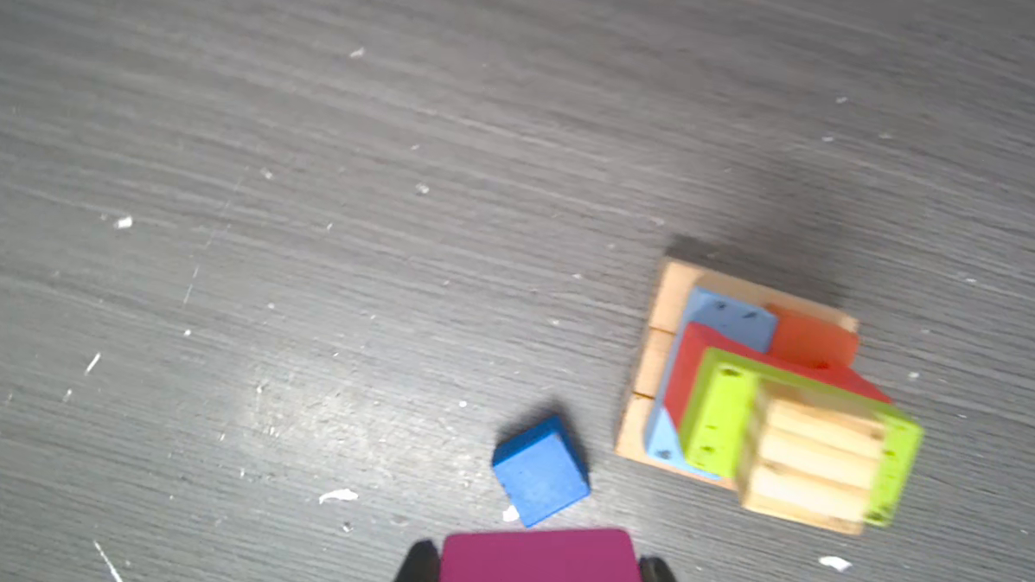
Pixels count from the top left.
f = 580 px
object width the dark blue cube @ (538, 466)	3 centimetres
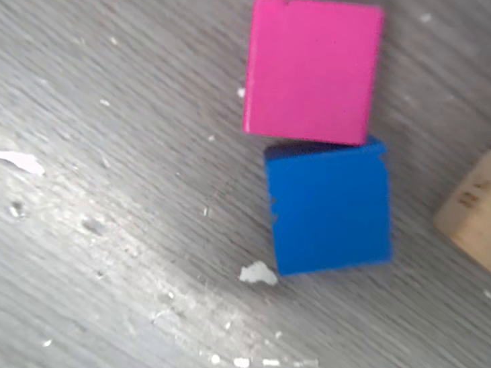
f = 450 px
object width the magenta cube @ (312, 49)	3 centimetres
